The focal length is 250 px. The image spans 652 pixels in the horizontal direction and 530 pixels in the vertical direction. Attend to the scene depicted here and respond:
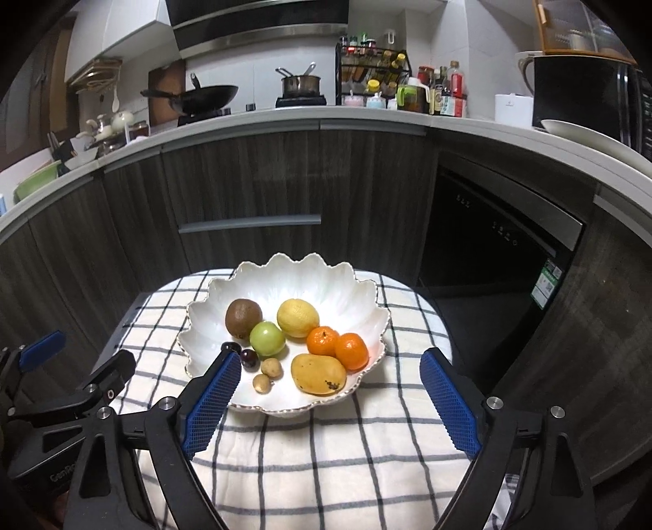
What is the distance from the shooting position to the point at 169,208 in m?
0.816

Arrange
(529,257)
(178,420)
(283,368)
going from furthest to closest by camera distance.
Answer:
(529,257) > (283,368) > (178,420)

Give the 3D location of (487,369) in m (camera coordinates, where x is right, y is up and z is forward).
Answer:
(0.397, -0.224, 0.518)

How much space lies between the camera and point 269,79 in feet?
3.168

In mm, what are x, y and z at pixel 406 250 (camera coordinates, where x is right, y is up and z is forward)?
(304, 124, 973)

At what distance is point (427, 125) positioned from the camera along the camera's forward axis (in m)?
0.663

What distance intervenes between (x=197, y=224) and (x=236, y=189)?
22.9 centimetres

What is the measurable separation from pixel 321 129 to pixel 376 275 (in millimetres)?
525

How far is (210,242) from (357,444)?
0.914m

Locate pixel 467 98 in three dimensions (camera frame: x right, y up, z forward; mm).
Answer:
(498, 662, 629)

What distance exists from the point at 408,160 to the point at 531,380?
74.5cm

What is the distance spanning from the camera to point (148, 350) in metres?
0.332

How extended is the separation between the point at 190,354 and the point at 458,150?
0.785 metres

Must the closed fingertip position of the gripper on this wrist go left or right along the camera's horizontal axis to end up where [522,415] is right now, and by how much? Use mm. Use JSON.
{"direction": "right", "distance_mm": 65}

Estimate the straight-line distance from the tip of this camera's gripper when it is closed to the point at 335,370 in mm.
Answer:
153

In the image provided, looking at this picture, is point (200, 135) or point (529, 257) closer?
point (529, 257)

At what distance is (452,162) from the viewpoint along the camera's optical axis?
62.9cm

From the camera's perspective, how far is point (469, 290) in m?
0.616

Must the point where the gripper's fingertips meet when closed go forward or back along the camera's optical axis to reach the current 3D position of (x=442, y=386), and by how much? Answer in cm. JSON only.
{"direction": "back", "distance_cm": 4.4}

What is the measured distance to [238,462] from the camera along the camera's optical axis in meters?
0.216

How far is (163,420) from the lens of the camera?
5.8cm

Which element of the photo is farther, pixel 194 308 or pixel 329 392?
pixel 194 308

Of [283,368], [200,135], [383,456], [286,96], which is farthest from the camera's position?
[286,96]

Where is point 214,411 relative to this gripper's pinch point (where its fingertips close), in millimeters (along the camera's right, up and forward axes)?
(-45, -13, -50)

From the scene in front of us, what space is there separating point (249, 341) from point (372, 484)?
0.259 metres

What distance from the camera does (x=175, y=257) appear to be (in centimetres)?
94.7
